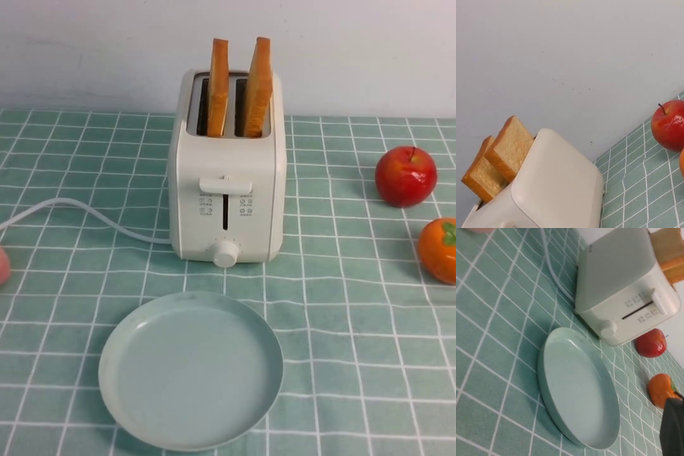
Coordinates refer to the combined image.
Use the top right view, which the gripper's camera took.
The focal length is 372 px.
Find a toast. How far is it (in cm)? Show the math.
Pixel: (499, 157)
Edge pixels: (495, 138), (524, 158)
Span in the image = sqrt((524 - 495)^2 + (158 - 138)^2) = 35 px
Physical span ≈ 5.3 cm
Distance = focal length * physical span / span in the image = 372 * 5.3 / 35 = 56.3 cm
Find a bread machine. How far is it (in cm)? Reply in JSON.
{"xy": [540, 210], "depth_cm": 49.3}
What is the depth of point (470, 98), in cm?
78.9
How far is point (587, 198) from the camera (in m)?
0.605
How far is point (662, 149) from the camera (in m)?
0.664
